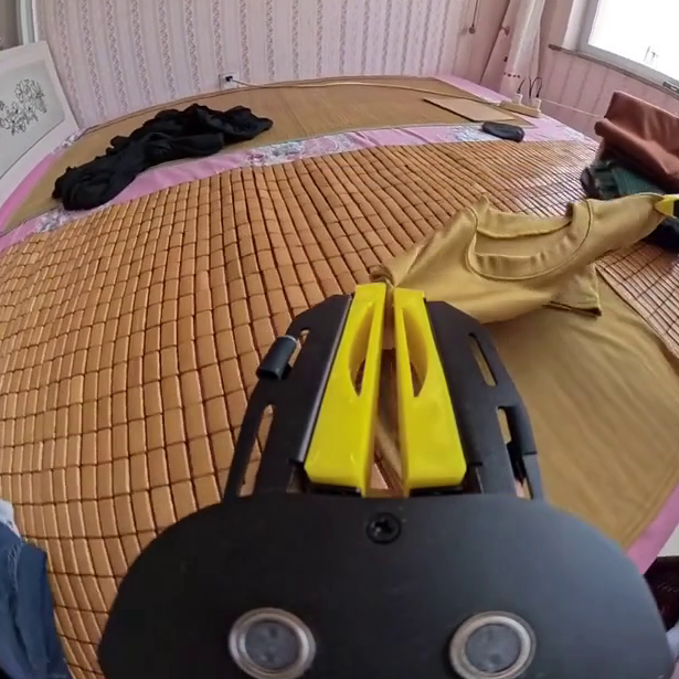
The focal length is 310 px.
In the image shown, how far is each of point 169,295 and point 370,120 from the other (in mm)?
913

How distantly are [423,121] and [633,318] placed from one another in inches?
38.24

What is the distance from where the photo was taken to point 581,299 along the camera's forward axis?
399 millimetres

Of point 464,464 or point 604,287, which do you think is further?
point 604,287

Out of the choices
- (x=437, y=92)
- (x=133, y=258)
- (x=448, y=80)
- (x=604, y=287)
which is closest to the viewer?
(x=604, y=287)

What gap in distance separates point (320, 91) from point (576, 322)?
1.512 metres

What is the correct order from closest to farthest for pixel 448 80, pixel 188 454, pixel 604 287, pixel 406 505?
1. pixel 406 505
2. pixel 188 454
3. pixel 604 287
4. pixel 448 80

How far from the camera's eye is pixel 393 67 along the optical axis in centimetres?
150.5

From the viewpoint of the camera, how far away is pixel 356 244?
0.516 m

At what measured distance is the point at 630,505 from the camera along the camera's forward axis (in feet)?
0.779

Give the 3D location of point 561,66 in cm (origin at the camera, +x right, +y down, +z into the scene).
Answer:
(146.8, -183.2, 118.6)

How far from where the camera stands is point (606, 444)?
28.6 centimetres

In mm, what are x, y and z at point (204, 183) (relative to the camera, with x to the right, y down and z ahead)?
(-342, -358, 662)

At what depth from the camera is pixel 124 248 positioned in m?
0.541

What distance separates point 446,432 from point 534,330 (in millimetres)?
408

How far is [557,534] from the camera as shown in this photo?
4.4 cm

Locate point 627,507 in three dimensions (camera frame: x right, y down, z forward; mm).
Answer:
(321, 223, 237)

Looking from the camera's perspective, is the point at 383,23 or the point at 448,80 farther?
the point at 448,80

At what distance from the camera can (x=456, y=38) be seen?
4.470 ft

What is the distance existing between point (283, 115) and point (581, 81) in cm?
200.0

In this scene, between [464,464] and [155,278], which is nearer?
[464,464]

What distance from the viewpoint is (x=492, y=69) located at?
1.532 metres

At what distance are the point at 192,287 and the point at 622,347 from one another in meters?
0.683
